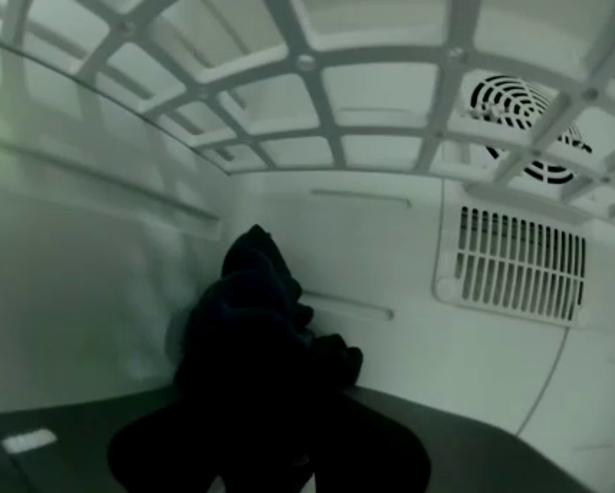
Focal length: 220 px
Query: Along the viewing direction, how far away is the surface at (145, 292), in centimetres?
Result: 8.0 cm.
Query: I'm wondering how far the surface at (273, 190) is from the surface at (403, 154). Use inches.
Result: 3.1 in.
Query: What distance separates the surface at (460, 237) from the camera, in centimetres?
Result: 10.6 cm.
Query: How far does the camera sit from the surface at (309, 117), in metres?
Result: 0.075 m.
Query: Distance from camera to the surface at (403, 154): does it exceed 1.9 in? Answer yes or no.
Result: Yes.
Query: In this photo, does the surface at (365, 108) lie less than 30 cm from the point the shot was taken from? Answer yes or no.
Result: Yes.
